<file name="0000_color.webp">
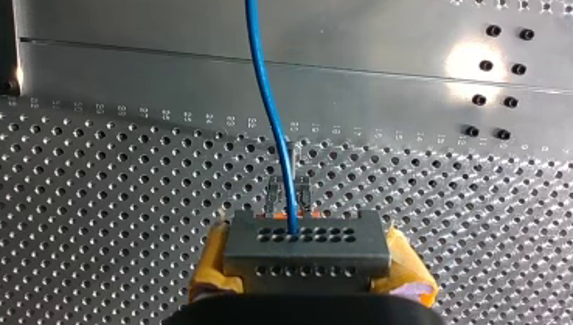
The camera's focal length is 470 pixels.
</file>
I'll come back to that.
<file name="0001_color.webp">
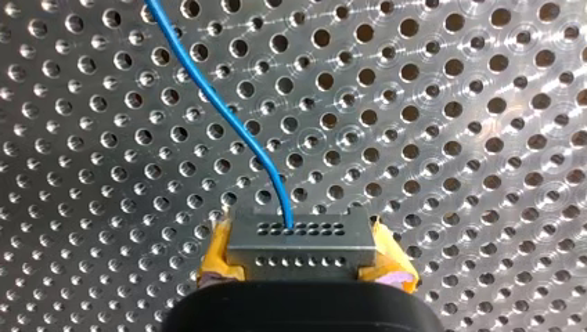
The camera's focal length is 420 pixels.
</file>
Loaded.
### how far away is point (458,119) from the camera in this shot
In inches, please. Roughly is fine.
The distance between the lens and point (458,119) is 8 inches.

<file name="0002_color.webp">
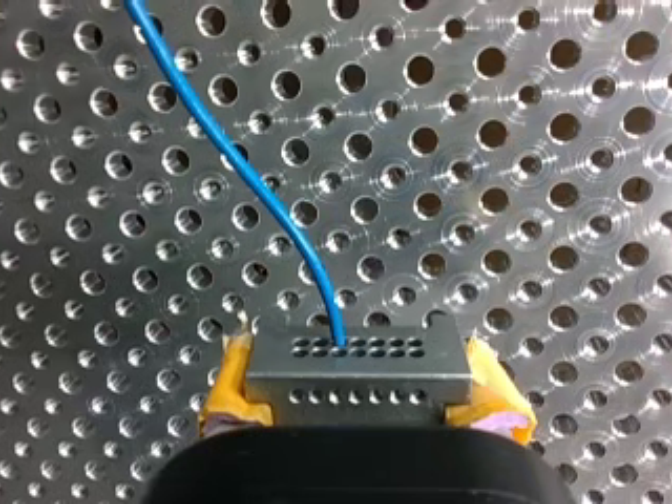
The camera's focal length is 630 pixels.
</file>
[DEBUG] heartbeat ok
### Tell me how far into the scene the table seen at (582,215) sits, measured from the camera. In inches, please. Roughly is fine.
Seen from the camera, the table seen at (582,215) lies at a depth of 7 inches.

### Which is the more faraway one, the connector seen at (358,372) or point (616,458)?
Of the pair the connector seen at (358,372) and point (616,458), the one farther out is point (616,458).

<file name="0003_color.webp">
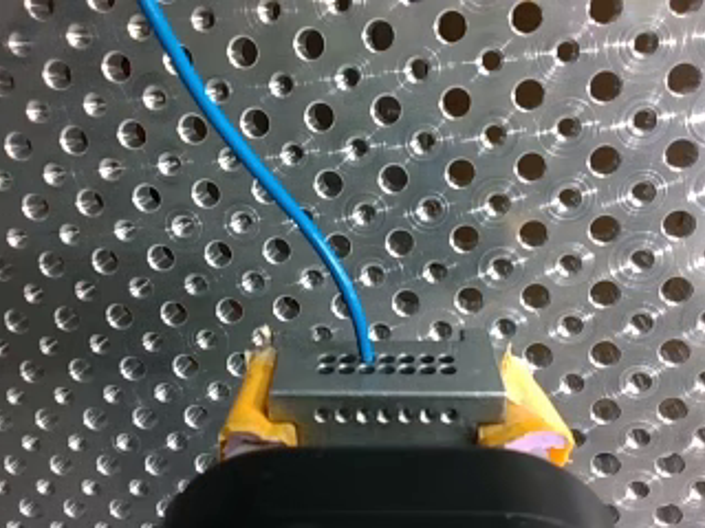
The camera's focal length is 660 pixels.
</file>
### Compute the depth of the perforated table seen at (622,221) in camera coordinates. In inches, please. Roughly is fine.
The perforated table seen at (622,221) sits 7 inches from the camera.

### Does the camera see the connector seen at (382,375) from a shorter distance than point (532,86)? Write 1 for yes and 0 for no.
1

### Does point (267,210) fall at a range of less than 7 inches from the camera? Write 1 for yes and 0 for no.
0

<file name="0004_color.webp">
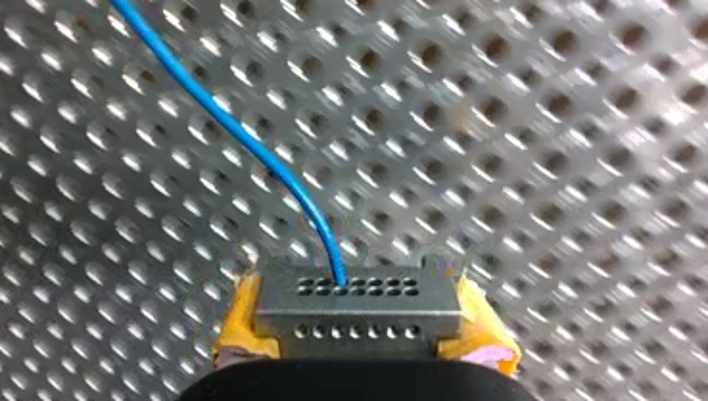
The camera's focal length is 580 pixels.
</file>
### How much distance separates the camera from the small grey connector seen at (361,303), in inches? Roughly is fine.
The small grey connector seen at (361,303) has a depth from the camera of 5 inches.

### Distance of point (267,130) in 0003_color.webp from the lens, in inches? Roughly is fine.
The distance between the lens and point (267,130) in 0003_color.webp is 8 inches.

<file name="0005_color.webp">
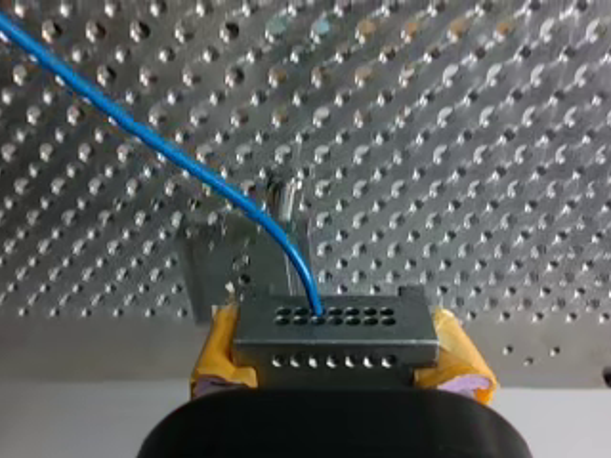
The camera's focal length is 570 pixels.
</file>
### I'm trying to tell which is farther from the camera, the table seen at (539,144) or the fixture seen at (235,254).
Of the table seen at (539,144) and the fixture seen at (235,254), the one with the larger depth is the fixture.

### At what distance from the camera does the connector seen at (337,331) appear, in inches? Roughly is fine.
In this image, the depth of the connector seen at (337,331) is roughly 5 inches.

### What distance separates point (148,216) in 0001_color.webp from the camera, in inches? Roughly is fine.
The camera sees point (148,216) in 0001_color.webp at a depth of 10 inches.

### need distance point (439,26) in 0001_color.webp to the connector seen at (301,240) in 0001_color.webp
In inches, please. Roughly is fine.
From point (439,26) in 0001_color.webp to the connector seen at (301,240) in 0001_color.webp it is 5 inches.

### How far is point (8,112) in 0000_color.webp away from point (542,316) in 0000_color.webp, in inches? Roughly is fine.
distance from point (8,112) in 0000_color.webp to point (542,316) in 0000_color.webp is roughly 23 inches

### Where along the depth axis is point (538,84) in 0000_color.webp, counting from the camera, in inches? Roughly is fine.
The z-distance from the camera to point (538,84) in 0000_color.webp is 17 inches.

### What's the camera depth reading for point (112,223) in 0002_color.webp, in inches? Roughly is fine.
Point (112,223) in 0002_color.webp lies at roughly 9 inches from the camera.

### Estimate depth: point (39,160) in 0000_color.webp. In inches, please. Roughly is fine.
The camera is separated from point (39,160) in 0000_color.webp by 18 inches.

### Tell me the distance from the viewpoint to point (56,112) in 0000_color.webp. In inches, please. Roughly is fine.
Point (56,112) in 0000_color.webp sits 17 inches from the camera.

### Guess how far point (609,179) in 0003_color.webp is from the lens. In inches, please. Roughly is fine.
The estimated depth of point (609,179) in 0003_color.webp from the camera is 7 inches.

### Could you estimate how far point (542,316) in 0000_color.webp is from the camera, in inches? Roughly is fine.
Seen from the camera, point (542,316) in 0000_color.webp lies at a depth of 19 inches.

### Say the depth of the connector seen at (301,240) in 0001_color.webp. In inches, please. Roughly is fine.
The estimated depth of the connector seen at (301,240) in 0001_color.webp from the camera is 5 inches.

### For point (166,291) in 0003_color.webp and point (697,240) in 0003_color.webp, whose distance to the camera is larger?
Comparing point (166,291) in 0003_color.webp with point (697,240) in 0003_color.webp, the object at greater depth is point (166,291) in 0003_color.webp.

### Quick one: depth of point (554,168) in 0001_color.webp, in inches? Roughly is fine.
Looking through the camera, point (554,168) in 0001_color.webp is about 8 inches away.

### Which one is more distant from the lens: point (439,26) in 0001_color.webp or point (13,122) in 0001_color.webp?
Of point (439,26) in 0001_color.webp and point (13,122) in 0001_color.webp, the camera is farther from point (13,122) in 0001_color.webp.

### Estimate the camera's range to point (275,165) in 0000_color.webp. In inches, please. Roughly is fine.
Point (275,165) in 0000_color.webp appears at a camera distance of 18 inches.

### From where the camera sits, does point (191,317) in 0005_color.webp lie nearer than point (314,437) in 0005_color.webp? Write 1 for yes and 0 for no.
0

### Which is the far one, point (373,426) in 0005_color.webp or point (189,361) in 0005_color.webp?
Of point (373,426) in 0005_color.webp and point (189,361) in 0005_color.webp, the more remote from the camera is point (189,361) in 0005_color.webp.

